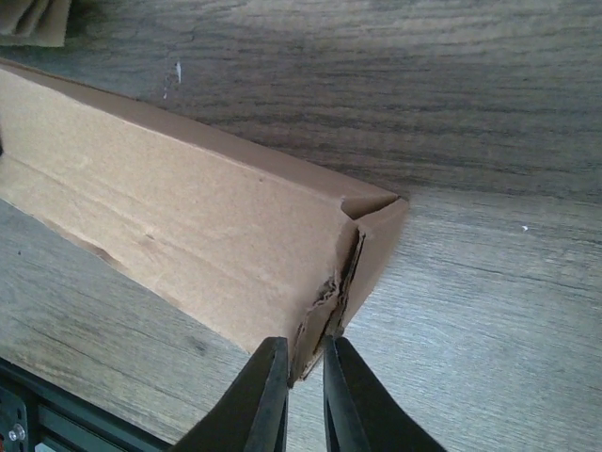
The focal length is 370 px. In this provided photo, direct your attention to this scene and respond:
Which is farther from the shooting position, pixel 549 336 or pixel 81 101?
pixel 549 336

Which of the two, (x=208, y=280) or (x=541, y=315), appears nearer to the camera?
(x=208, y=280)

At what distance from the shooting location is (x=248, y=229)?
106mm

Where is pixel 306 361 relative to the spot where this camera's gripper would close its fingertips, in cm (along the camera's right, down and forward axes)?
(0.0, 0.2, 0.5)

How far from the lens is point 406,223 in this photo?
0.178 metres

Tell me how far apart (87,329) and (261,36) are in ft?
0.842

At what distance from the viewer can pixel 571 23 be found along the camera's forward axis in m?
0.141

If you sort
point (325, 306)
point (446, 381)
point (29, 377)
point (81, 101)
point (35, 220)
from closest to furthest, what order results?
1. point (325, 306)
2. point (81, 101)
3. point (446, 381)
4. point (35, 220)
5. point (29, 377)

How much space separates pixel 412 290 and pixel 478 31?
11.9 centimetres

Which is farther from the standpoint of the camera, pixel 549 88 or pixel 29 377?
pixel 29 377

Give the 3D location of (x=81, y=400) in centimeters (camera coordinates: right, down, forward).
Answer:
(-18.6, 14.9, 31.0)

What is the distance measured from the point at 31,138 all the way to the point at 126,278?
143mm

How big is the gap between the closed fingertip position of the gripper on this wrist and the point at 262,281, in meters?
0.024

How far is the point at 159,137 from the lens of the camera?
11.8 centimetres

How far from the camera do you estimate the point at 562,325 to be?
0.157 metres

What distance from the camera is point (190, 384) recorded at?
0.831 feet

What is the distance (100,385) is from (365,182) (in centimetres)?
27.2

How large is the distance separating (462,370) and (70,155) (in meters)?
0.194

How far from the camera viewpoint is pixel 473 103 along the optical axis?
0.159 metres

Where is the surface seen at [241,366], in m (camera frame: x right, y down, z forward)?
(-0.037, 0.090, 0.233)

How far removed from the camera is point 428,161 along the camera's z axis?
0.170 m

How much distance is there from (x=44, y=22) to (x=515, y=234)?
30.0cm

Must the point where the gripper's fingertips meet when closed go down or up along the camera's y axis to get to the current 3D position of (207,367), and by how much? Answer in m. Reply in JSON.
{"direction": "down", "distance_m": 0.060}

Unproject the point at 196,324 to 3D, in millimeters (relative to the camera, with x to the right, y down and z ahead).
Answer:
(-68, 65, 243)

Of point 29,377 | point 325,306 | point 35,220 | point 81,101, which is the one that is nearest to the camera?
point 325,306

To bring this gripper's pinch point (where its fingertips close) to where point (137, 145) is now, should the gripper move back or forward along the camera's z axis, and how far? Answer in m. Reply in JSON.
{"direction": "forward", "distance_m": 0.026}

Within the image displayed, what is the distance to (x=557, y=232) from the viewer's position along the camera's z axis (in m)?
0.153
